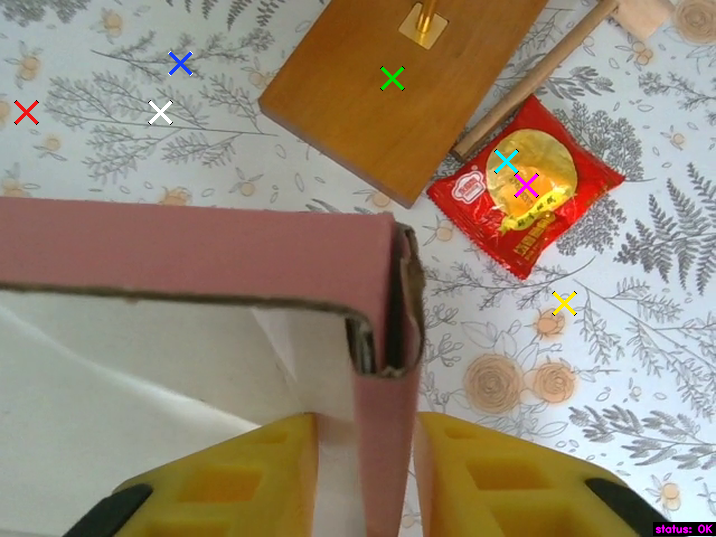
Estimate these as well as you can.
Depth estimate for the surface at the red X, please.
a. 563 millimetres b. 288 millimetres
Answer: b
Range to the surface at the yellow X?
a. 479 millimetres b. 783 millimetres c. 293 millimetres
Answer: c
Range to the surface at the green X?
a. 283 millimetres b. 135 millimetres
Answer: a
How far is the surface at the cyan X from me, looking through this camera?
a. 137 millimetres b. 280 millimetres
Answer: b
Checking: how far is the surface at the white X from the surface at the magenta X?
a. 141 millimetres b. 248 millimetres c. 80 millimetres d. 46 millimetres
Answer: b
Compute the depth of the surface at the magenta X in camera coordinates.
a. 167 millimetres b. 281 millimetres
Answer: b
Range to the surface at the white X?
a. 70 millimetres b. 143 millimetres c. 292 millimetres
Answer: c
